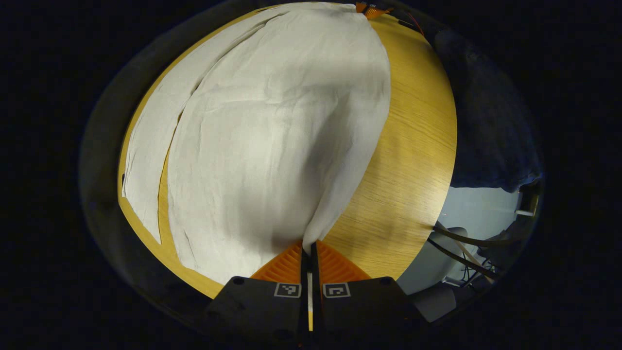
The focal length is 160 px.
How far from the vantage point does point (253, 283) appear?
62 millimetres

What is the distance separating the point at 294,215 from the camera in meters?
0.134

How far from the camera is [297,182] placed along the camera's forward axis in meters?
0.132

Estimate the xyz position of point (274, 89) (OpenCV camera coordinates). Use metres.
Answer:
(-0.036, -0.101, 0.130)

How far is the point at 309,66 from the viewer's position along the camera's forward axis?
5.01 inches

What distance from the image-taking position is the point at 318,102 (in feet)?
0.419

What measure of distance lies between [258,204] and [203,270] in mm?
167

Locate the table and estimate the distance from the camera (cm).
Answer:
[413, 146], 12.2 cm

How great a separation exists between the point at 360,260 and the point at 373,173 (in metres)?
0.097

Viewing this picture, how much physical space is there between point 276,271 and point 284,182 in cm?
8.2

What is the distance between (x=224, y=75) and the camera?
13.4 centimetres

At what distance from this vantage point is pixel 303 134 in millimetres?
130

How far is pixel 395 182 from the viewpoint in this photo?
12.4cm

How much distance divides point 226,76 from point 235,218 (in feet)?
0.634

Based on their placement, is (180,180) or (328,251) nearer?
(328,251)

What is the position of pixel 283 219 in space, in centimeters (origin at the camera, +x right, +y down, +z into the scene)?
(-2.5, 4.3, 13.5)

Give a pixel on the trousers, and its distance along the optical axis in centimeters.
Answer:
(272,136), 13.2 centimeters
